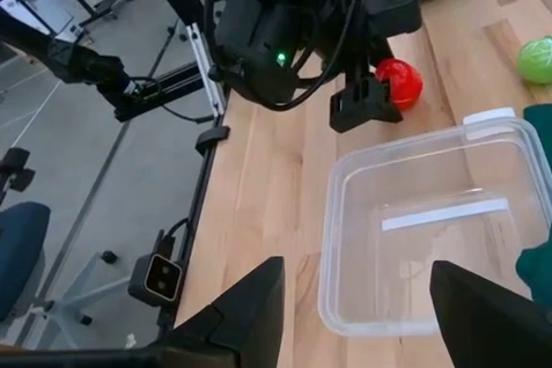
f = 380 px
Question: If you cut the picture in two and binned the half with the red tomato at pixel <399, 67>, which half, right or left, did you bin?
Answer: Right.

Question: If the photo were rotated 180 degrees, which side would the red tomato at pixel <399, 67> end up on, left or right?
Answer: Left.

